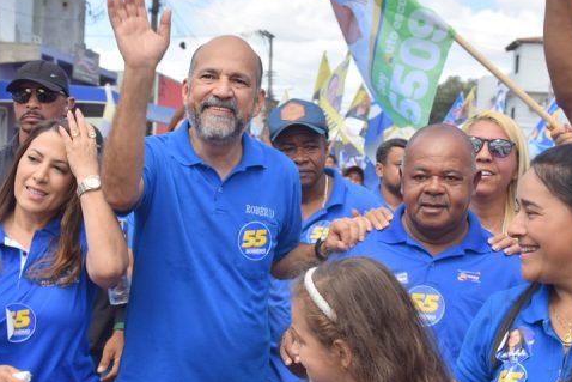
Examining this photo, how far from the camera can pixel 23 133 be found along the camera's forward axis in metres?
4.59

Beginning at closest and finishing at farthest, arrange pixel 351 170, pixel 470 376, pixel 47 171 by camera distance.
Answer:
pixel 470 376
pixel 47 171
pixel 351 170

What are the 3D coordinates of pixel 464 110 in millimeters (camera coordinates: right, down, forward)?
(2768, -1241, 13777)

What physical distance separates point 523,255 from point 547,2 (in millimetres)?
767

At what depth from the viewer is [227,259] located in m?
3.37

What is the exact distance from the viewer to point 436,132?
3649 millimetres

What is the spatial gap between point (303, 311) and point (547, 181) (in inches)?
31.8

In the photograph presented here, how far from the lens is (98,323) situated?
13.2ft

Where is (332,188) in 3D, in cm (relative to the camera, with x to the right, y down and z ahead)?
(26, -1, 505)

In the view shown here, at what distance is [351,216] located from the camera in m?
4.78

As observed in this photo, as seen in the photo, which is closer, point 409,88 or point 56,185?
point 56,185

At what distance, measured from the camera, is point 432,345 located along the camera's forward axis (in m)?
2.62

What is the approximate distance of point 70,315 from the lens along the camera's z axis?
124 inches

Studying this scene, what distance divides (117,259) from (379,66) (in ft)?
9.32

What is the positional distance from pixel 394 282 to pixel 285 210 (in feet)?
3.49

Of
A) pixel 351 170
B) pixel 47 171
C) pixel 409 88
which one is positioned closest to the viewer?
pixel 47 171

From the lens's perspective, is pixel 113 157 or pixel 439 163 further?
pixel 439 163

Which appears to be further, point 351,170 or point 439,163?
point 351,170

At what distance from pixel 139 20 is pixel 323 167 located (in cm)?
223

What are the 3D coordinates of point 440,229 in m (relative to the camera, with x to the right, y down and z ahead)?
(0.61, 0.15, 3.52)

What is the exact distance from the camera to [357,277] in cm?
256

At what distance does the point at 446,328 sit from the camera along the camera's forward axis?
3.37 m

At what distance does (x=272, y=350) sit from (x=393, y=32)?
2.11 metres
